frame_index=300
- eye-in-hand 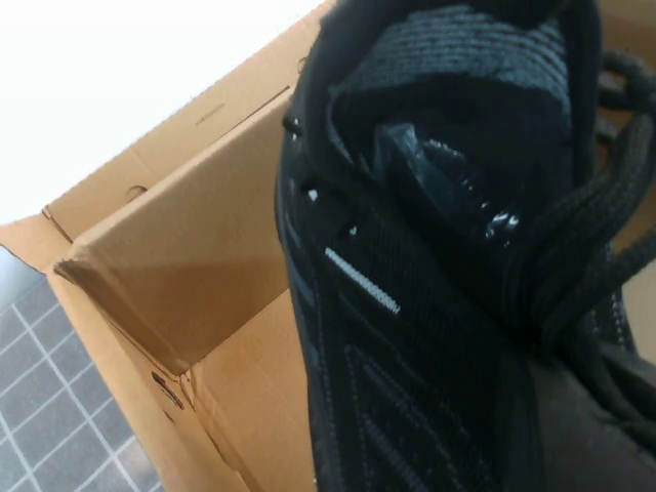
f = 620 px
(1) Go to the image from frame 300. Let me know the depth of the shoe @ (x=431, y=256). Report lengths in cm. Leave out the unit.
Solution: 11.8
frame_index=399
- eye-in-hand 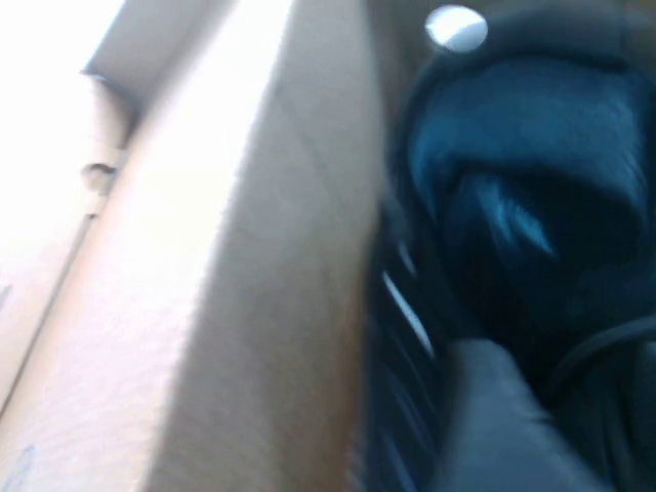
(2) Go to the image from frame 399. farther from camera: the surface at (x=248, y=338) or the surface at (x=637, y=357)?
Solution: surface at (x=248, y=338)
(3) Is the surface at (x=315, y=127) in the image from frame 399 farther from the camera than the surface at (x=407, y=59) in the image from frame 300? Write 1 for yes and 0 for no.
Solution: 1
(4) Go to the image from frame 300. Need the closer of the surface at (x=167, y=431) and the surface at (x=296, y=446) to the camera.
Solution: surface at (x=167, y=431)
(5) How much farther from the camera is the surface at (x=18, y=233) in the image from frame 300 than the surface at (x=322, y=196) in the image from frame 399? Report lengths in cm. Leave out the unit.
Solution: 17.7
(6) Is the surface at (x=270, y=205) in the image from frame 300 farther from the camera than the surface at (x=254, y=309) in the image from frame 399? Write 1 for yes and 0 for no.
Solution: 1
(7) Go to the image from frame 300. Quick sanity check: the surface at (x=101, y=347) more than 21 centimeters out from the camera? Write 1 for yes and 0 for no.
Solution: 1
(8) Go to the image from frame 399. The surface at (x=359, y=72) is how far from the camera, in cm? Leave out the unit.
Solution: 24.6
